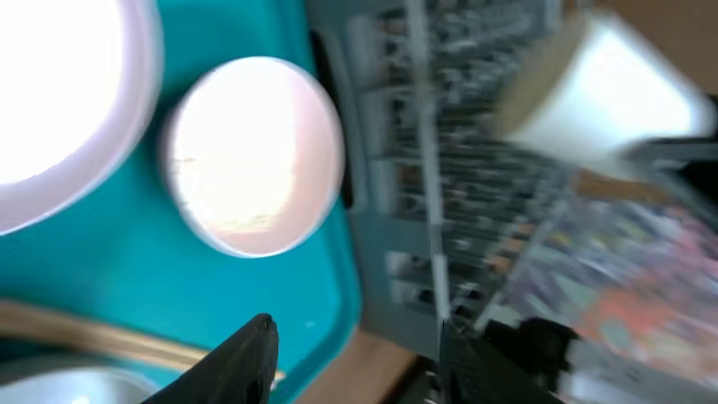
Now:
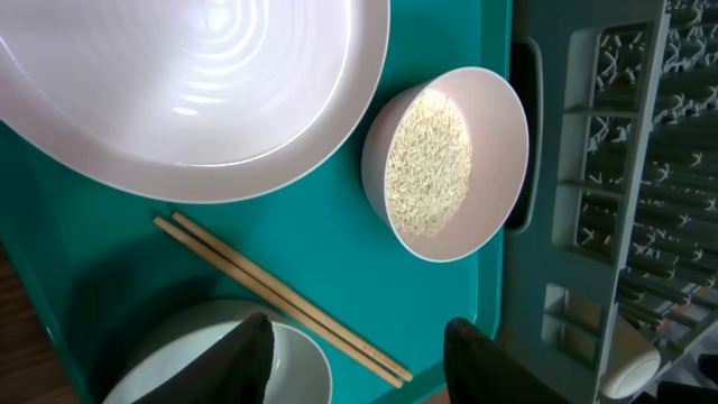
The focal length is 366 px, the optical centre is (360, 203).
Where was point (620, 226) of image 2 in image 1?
[426, 187]
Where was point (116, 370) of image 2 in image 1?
out of view
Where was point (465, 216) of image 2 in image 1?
[292, 205]
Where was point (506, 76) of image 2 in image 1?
[304, 63]
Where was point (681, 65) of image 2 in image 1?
[466, 44]
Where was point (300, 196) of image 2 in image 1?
[91, 220]
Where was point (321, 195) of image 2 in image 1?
[121, 214]
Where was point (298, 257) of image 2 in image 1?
[109, 287]
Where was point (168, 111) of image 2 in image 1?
out of view
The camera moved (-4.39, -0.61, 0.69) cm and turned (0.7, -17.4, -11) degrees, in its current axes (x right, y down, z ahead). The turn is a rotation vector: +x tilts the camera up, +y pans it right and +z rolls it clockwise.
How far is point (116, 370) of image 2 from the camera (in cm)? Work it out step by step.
Same point in image 1: out of view, so can't triangulate
Estimated depth ≈ 19.8 cm
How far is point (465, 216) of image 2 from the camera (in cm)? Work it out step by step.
Same point in image 1: (292, 205)
Lens distortion: small
Without the rotation = (292, 205) rotated by (-0.7, 17.4, 11) degrees = (404, 207)
Parallax in x = 404 - 465 = -61 px
Pixels from centre = 404 - 360 = 44 px
Depth = (focal length · move right - pixels from centre · move ahead) / parallax = (366 · (-4.39) - 44 · 0.69) / (-61) = (-1606.74 - 30.36) / (-61) = -1637.1 / (-61) = 26.8 cm
